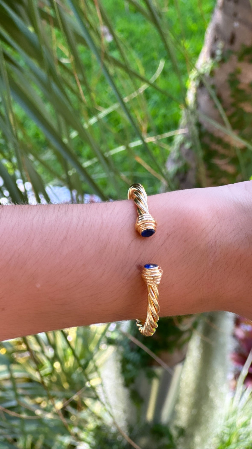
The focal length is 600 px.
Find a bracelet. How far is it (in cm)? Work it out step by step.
Location: (148, 268)
Opposite edges: (140, 185), (153, 333)
Size in the image = sqrt((153 - 140)**2 + (333 - 185)**2) = 149 px
True size ~ 6.2 cm
Depth = focal length * true size / size in the image = 600 * 6.2 / 149 = 25.0 cm
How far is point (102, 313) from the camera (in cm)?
25.5
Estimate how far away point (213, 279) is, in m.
0.256
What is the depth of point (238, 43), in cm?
36.7
